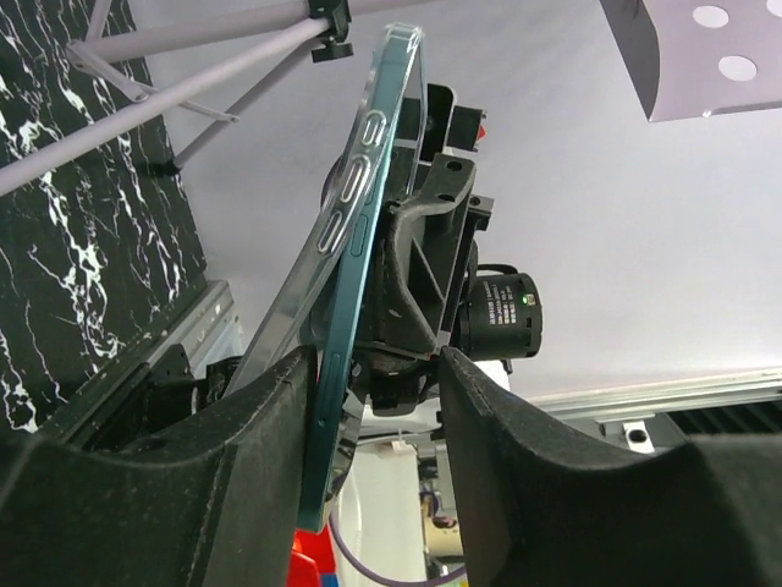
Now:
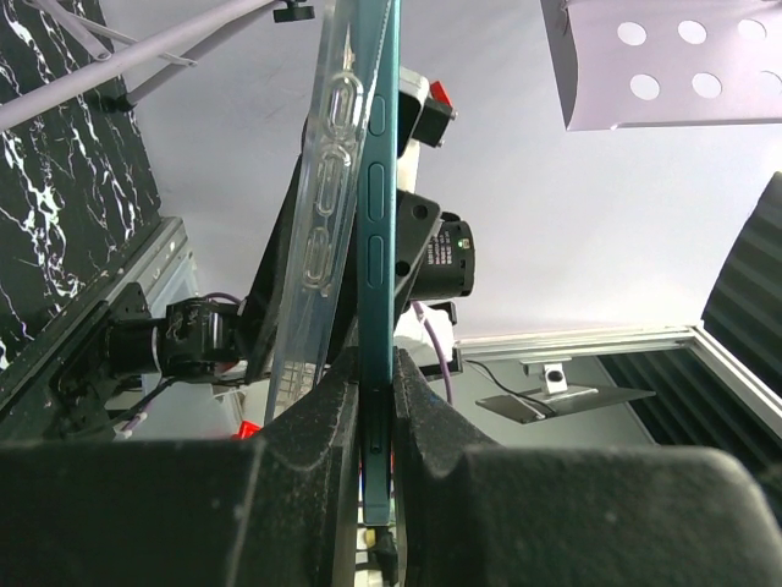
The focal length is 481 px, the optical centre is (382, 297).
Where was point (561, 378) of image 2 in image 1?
[645, 438]
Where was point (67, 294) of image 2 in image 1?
[106, 354]
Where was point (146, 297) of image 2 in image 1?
[189, 360]
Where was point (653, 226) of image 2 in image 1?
[734, 260]
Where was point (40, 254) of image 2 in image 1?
[80, 312]
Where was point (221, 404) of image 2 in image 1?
hidden
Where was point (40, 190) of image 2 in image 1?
[83, 247]
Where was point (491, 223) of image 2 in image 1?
[550, 267]
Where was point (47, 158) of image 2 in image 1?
[91, 217]
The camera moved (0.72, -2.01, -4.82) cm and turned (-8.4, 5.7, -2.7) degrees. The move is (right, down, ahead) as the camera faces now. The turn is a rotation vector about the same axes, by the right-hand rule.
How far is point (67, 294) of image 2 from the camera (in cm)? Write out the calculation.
Match in image 1: (106, 354)
Lens distortion: small
With the camera's turn undone = (106, 354) rotated by (8.4, -5.7, 2.7) degrees = (39, 270)
Shift in x = 39 - 67 = -28 px
Pixels from centre = 39 - 382 = -343 px
Depth = (focal length × move right - pixels from centre × move ahead) / shift = (481 × 0.72 - (-343) × (-4.82)) / (-28) = (346.32 - 1653.26) / (-28) = -1306.94 / (-28) = 46.7 cm
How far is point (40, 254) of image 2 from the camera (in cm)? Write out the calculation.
Match in image 1: (80, 312)
Lens distortion: small
With the camera's turn undone = (80, 312) rotated by (8.4, -5.7, 2.7) degrees = (7, 223)
Shift in x = 7 - 40 = -33 px
Pixels from centre = 7 - 382 = -375 px
Depth = (focal length × move right - pixels from centre × move ahead) / shift = (481 × 0.72 - (-375) × (-4.82)) / (-33) = (346.32 - 1807.5) / (-33) = -1461.18 / (-33) = 44.3 cm
